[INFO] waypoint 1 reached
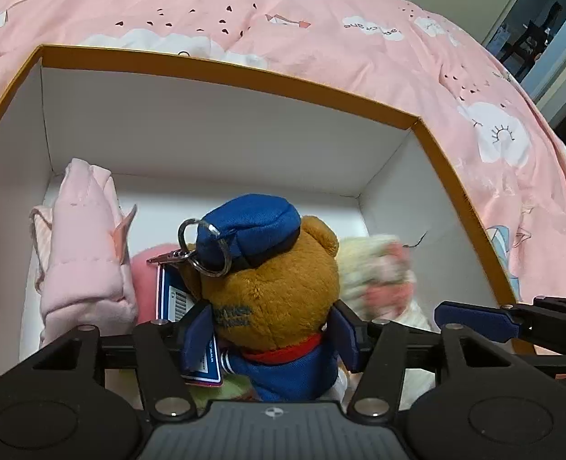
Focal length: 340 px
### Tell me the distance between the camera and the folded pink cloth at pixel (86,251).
About 109 millimetres.

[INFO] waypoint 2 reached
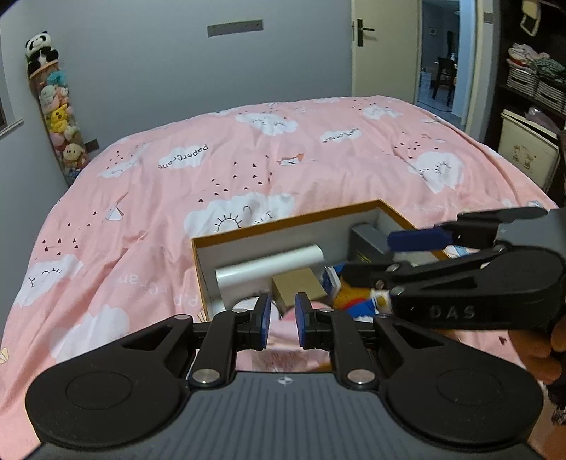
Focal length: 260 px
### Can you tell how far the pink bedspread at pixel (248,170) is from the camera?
About 659 millimetres.

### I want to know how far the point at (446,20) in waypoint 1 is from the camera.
About 1051 millimetres.

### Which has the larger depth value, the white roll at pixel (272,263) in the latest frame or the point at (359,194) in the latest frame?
The point at (359,194) in the latest frame.

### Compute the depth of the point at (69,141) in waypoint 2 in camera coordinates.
About 1437 millimetres.

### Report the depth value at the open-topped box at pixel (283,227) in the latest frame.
About 368 millimetres.

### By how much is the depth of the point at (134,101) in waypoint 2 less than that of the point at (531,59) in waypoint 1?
1476 millimetres.

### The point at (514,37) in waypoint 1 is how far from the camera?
About 3421 millimetres.

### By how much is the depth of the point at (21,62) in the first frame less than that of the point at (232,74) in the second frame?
1513 millimetres.

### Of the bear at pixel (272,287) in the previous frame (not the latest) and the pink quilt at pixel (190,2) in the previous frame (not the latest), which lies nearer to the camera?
The bear.

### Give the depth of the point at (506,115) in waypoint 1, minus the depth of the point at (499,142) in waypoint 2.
-1089 millimetres.

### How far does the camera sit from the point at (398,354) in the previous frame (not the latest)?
About 81 millimetres.

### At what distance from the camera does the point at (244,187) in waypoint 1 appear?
About 291 millimetres.

